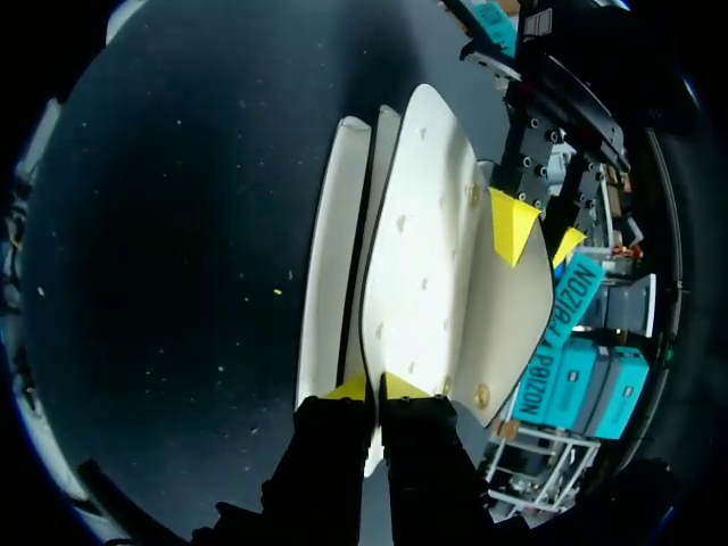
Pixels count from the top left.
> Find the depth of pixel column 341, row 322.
131 mm
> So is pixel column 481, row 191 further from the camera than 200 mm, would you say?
no
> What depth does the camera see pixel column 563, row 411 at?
658 mm
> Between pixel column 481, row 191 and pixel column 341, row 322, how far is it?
135 mm
